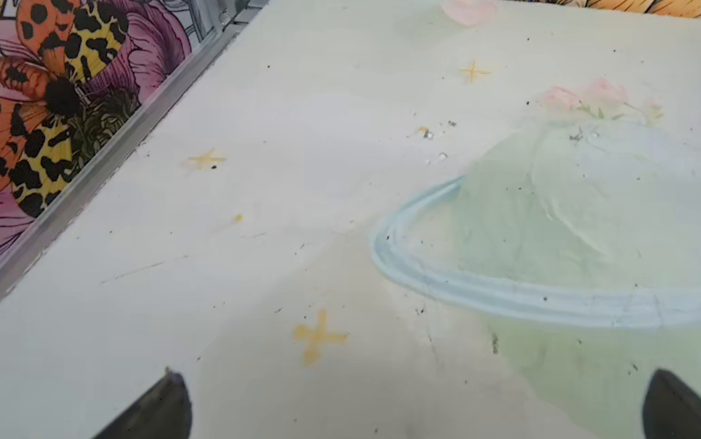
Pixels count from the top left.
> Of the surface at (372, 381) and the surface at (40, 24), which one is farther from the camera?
The more distant is the surface at (40, 24).
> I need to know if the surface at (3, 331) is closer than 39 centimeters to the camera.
yes
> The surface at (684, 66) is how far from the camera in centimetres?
30.5 centimeters, roughly.
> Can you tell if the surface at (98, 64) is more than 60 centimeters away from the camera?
no
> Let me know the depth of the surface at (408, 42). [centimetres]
Around 34.6 centimeters.
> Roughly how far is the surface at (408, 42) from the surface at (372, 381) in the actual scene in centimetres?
roughly 24.4 centimeters
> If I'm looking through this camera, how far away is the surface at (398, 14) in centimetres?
The surface at (398, 14) sits about 37.5 centimeters away.
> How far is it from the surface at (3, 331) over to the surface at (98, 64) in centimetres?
Just about 17.1 centimeters.
